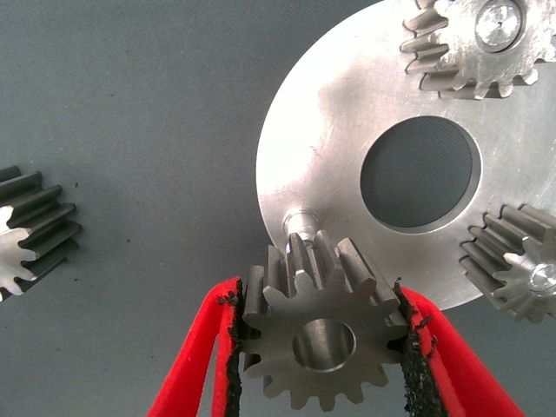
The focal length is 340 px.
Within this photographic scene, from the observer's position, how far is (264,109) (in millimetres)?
146

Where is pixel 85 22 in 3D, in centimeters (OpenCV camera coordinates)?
(-8.0, -7.7, 13.5)

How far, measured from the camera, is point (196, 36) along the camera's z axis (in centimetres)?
13.7

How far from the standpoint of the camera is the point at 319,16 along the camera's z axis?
134 millimetres

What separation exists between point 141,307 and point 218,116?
109 millimetres

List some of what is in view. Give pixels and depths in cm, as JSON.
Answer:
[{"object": "short bare pin", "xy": [298, 221], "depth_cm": 15.0}, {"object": "larger gear", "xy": [318, 334], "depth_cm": 9.0}, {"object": "plate", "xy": [330, 104], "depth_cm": 14.0}]

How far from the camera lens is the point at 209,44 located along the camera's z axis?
5.43 inches

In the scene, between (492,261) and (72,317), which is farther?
(72,317)

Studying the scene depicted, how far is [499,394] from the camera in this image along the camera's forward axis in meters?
0.061

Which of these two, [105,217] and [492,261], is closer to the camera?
[492,261]

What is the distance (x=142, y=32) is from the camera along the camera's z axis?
0.447ft

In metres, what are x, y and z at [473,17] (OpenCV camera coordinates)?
(0.059, -0.061, 0.105)

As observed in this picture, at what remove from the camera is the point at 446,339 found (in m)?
0.072

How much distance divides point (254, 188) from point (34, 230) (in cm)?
9.2

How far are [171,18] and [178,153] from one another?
0.178ft

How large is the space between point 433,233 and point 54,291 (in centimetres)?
19.4

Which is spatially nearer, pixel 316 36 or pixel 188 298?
pixel 316 36

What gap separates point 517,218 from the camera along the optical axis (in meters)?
0.144
